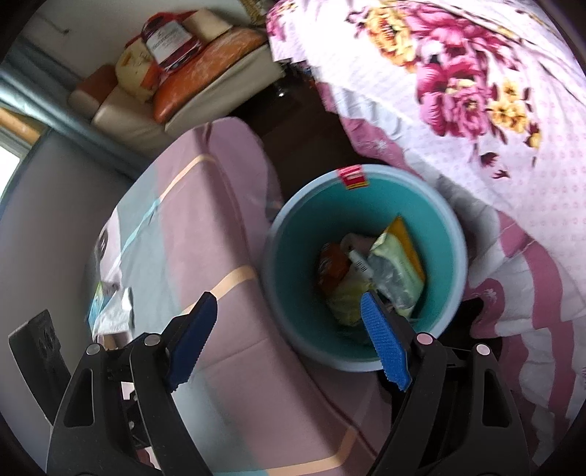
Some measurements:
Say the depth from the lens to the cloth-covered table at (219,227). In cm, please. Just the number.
25.0

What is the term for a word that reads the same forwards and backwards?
Such a word is called a palindrome.

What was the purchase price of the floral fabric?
The price of the fabric cannot be determined from the photo.

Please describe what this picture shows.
A gripper is positioned above a round teal bin holding several discarded-looking items, between a striped, cloth-covered surface and a floral fabric.

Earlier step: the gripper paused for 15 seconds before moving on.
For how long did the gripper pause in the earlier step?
15 seconds.

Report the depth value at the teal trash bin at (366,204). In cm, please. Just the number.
31.7

